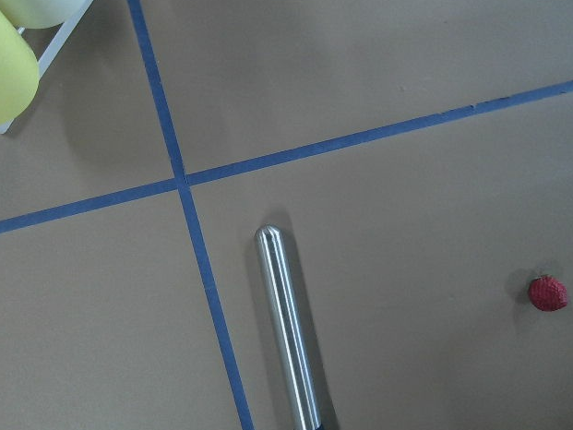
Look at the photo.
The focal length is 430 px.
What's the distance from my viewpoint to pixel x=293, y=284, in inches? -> 14.6 inches, roughly.
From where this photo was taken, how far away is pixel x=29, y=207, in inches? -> 13.6 inches from the camera.
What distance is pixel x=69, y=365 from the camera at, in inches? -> Approximately 13.9 inches.
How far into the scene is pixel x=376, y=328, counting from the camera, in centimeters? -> Maybe 37.9 centimeters.
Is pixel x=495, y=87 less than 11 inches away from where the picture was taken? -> No
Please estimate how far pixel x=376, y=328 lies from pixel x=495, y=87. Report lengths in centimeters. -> It comes to 24.1 centimeters.
